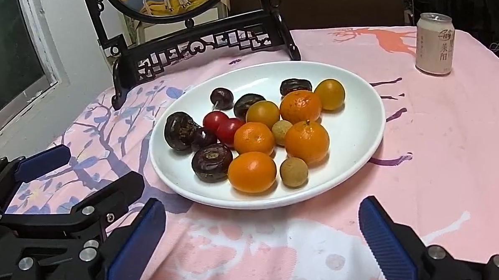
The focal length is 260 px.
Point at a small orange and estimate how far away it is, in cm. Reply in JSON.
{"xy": [252, 172], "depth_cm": 20.3}
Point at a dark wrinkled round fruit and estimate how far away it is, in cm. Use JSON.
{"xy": [210, 163], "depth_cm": 23.2}
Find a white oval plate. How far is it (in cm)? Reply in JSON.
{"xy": [356, 127], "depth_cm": 26.0}
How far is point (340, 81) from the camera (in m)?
0.316
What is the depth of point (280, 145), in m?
0.255
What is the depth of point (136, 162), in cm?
29.6
